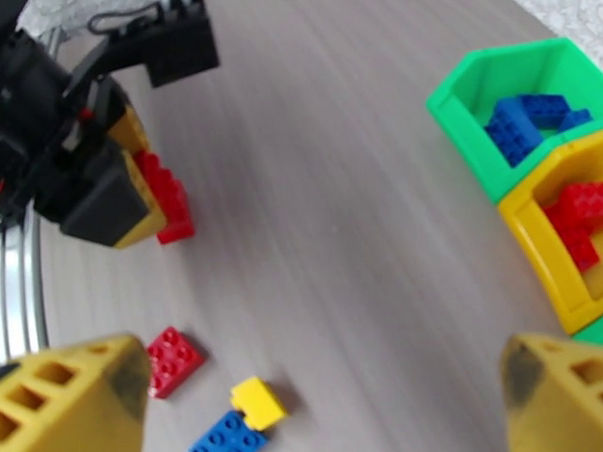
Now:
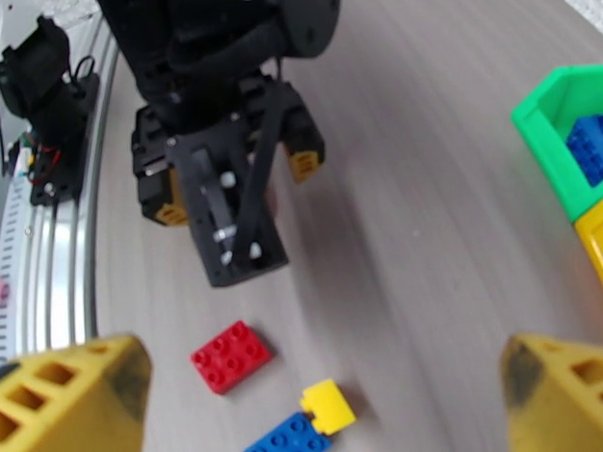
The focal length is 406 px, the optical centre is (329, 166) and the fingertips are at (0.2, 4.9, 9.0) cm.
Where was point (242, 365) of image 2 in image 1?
[175, 369]
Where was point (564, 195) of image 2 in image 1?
[484, 178]
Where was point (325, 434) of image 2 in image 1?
[257, 430]
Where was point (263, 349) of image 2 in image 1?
[194, 352]
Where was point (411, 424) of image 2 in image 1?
[346, 418]
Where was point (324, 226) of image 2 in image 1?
[243, 227]
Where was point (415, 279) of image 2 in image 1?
[336, 274]
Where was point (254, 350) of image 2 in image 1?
[184, 354]
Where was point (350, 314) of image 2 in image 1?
[274, 313]
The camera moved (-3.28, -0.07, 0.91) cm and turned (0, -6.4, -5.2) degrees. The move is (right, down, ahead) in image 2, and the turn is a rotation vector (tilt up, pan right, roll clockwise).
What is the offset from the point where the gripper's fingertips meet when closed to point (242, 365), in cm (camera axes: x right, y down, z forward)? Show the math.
Match in image 1: (175, 369)
Lens distortion: too large to triangulate
Depth ~ 23.2 cm
Right of the camera ~ -5.6 cm
Down from the camera ~ 12.9 cm
From the fingertips = (right, down, depth) - fingertips = (-5.6, 12.9, 23.2) - (0.2, 4.9, 9.0) = (-5.8, 8.0, 14.2) cm
Is that point where the fingertips would close? no
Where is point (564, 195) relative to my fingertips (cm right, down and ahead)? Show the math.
Match in image 1: (484, 178)
Lens distortion: too large to triangulate
Depth ~ 28.1 cm
Right of the camera ~ 19.0 cm
Down from the camera ~ 2.3 cm
From the fingertips = (right, down, depth) - fingertips = (19.0, 2.3, 28.1) - (0.2, 4.9, 9.0) = (18.8, -2.6, 19.1) cm
Is that point where the fingertips would close? no
